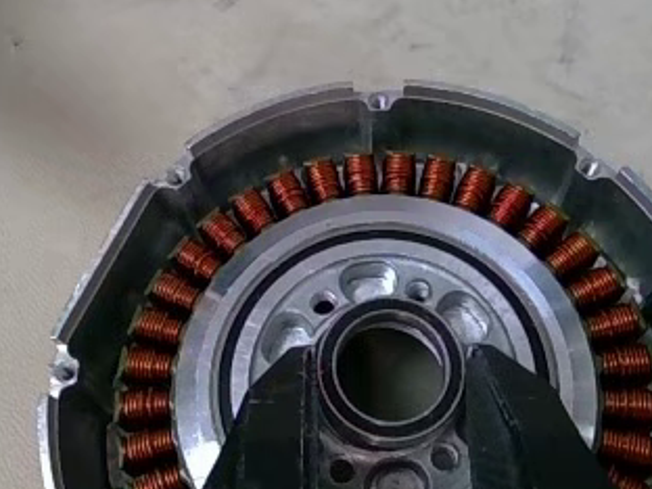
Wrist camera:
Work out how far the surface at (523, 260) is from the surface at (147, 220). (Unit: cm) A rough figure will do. As the crow flies, the surface at (523, 260) to the surface at (147, 220) is 5 cm.
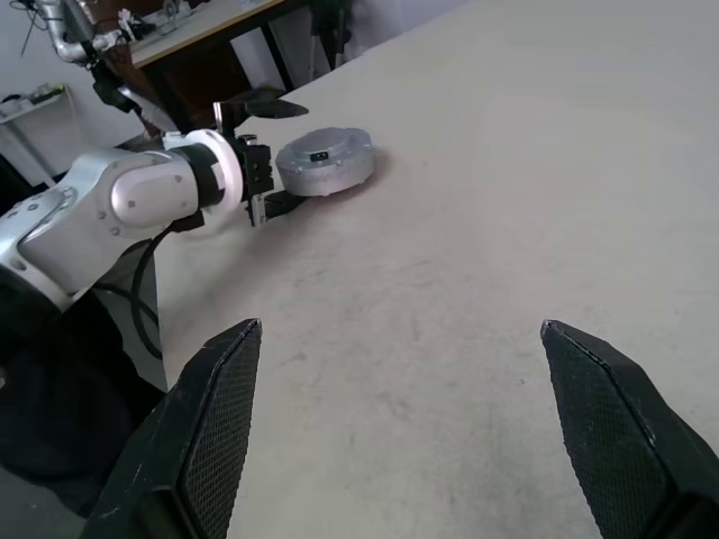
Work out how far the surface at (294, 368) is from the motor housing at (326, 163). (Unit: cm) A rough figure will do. As the crow flies, the surface at (294, 368) to the motor housing at (326, 163) is 19 cm.
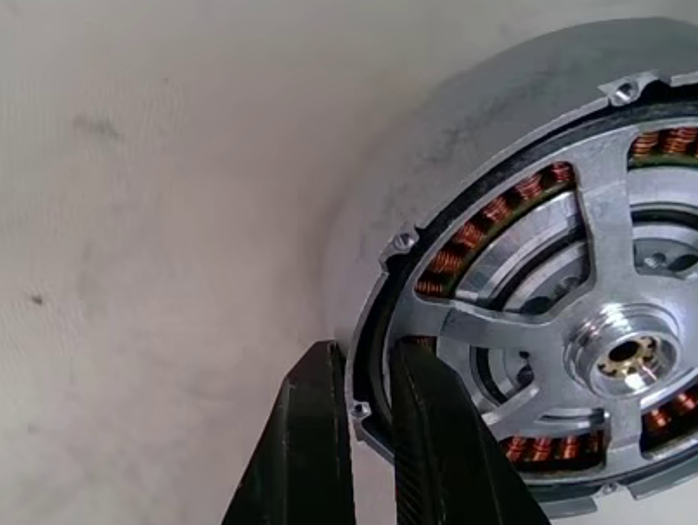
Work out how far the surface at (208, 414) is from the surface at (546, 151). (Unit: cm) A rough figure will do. As the crow flies, the surface at (208, 414) to the surface at (546, 151) is 9 cm.
